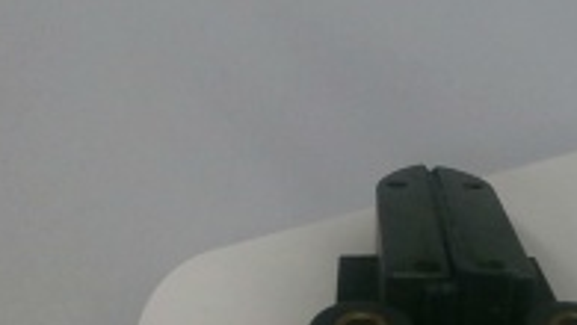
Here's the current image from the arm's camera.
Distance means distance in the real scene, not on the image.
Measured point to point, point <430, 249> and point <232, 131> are 10 centimetres apart.
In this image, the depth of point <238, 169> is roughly 16 centimetres.
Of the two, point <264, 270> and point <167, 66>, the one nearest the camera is point <264, 270>.
